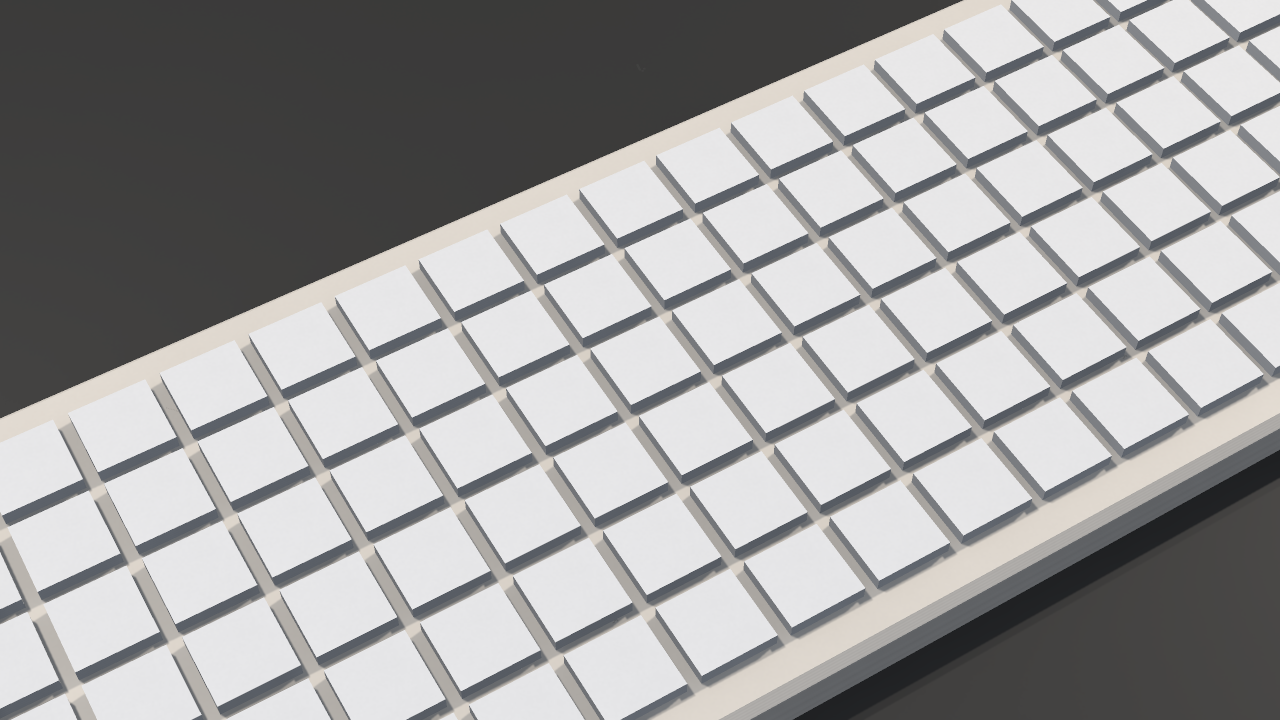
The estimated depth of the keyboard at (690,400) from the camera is 38.1 cm.
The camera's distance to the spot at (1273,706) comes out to 36.0 cm.
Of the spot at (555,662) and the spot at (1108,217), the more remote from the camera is the spot at (1108,217).
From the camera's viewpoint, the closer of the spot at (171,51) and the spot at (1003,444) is the spot at (1003,444).
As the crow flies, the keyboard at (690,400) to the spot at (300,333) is 7.9 cm.
